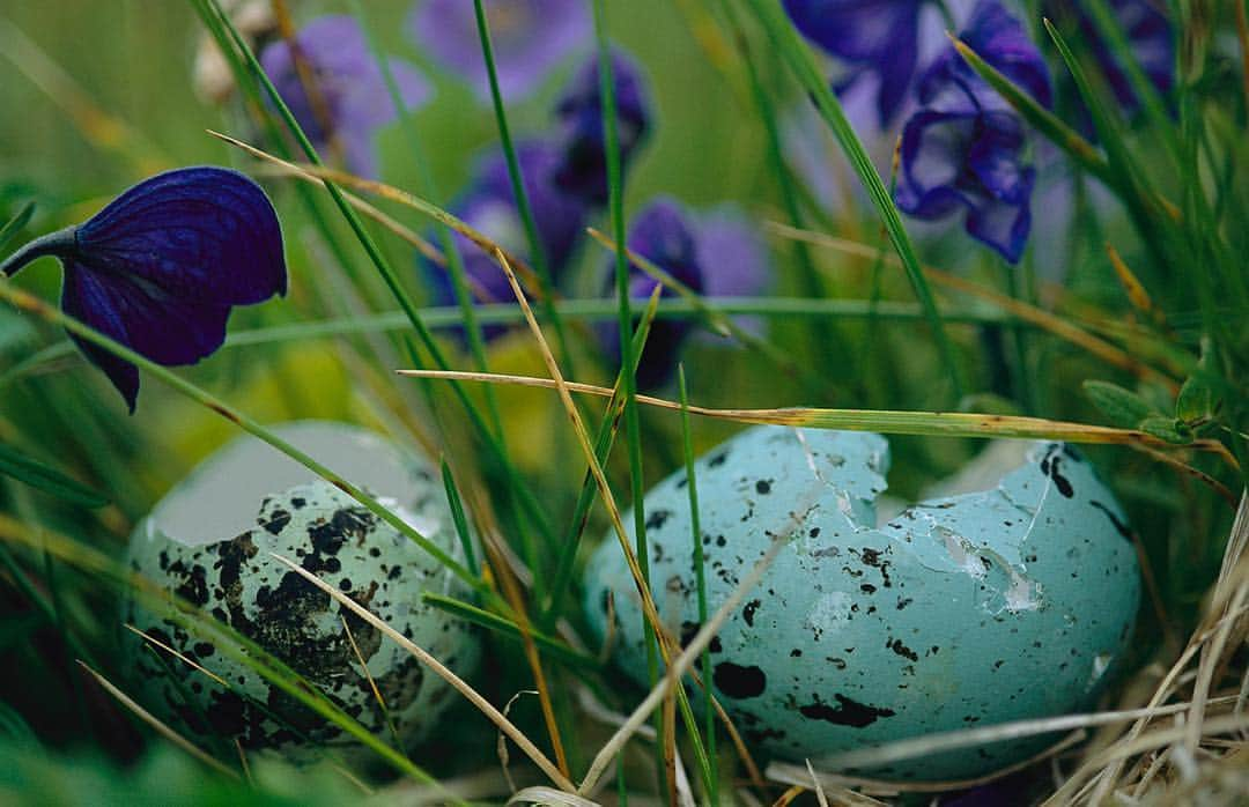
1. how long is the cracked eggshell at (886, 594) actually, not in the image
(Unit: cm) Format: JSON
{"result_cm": 7.0}
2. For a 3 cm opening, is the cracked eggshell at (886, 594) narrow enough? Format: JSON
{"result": false}
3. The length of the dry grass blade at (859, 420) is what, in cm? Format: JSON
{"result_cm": 10.6}
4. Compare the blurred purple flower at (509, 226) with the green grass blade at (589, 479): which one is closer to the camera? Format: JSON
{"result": "green grass blade"}
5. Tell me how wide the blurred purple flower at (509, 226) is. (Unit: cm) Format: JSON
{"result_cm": 2.3}
